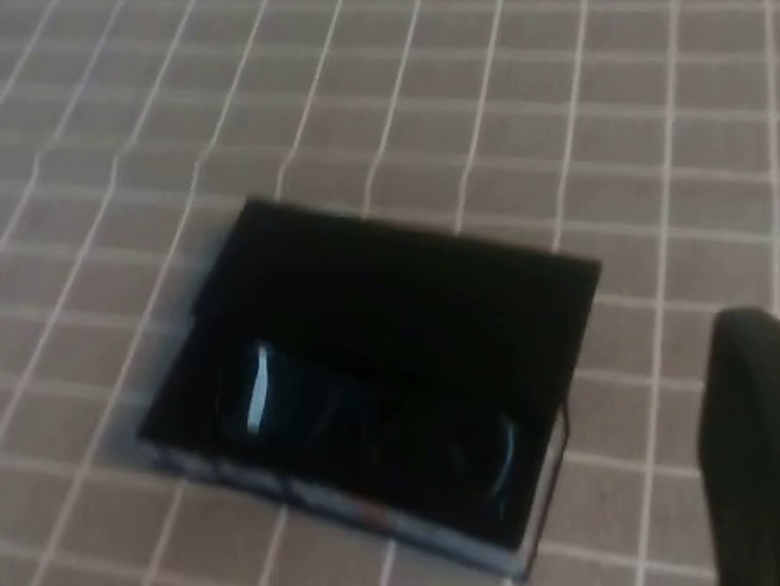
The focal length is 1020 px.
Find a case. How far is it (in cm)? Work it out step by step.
Pixel: (408, 287)
Edge pixels: (315, 513), (404, 224)
Size in the image = √((404 - 315)² + (513 - 224)²) = 302 px
Real size ≈ 12.8 cm
Depth = focal length × real size / size in the image = 1020 × 12.8 / 302 = 43.2 cm
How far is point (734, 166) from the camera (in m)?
0.490
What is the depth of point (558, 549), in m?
0.400
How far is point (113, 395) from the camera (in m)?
0.476
